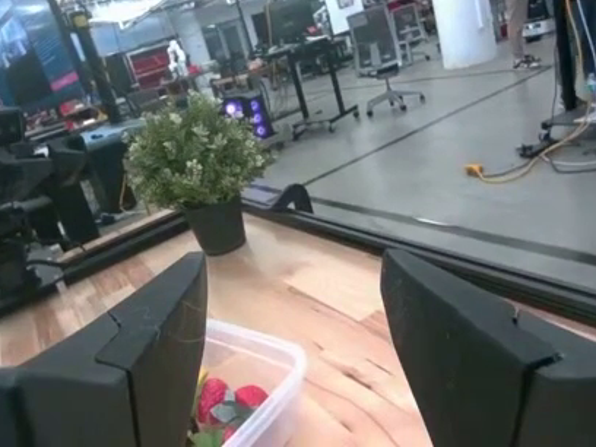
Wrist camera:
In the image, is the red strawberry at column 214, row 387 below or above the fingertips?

The red strawberry at column 214, row 387 appears below the fingertips in the image.

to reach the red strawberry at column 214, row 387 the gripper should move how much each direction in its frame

Move the gripper 1.5 inches to the left, 8.1 inches down and 7.1 inches forward.

